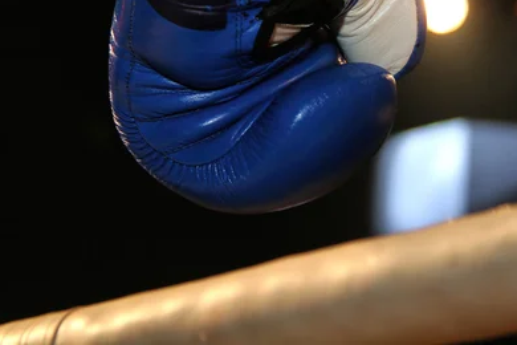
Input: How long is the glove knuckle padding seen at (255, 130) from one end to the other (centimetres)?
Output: approximately 19.6 centimetres
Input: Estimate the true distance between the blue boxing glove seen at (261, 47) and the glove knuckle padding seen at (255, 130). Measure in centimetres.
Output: approximately 7.0 centimetres
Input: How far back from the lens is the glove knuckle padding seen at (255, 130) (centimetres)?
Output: approximately 110.8 centimetres
